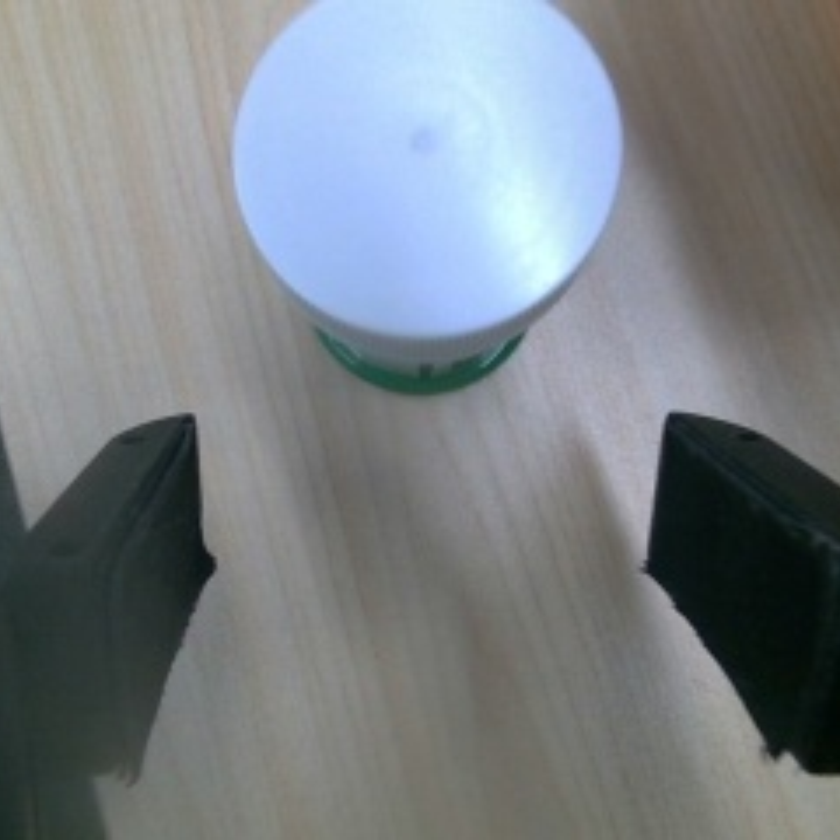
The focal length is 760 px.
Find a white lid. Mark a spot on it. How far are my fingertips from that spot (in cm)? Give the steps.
Where the fingertips would meet: pixel (419, 463), depth ≈ 11.2 cm
White lid: pixel (428, 148), depth ≈ 7.3 cm
Ahead = object depth - fingertip depth = 7.3 - 11.2 = -3.9 cm
Right of the fingertips ≈ -0.2 cm
Down from the fingertips ≈ -3.3 cm
Distance = √(ahead² + right² + down²) = √((-3.9)² + (-0.2)² + (-3.3)²) = 5.1 cm
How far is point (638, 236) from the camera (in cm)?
12.9
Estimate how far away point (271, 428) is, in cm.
13.3
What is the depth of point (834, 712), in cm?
6.8
